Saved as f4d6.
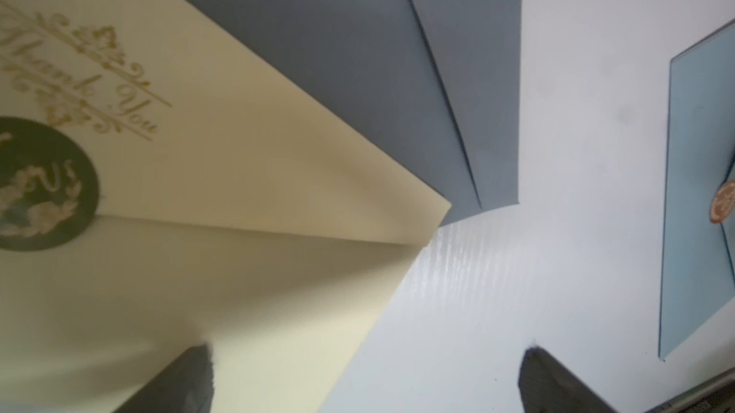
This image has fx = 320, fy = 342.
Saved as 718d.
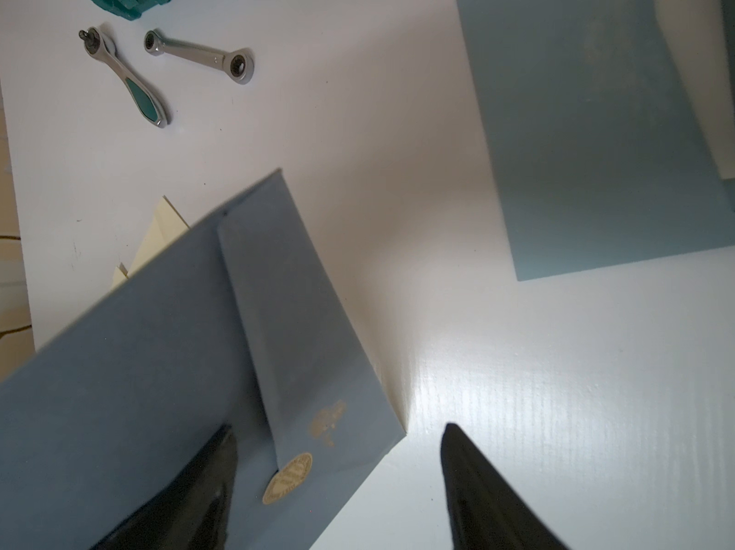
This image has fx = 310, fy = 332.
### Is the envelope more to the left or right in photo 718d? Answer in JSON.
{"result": "left"}

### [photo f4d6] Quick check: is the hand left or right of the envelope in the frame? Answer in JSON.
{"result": "left"}

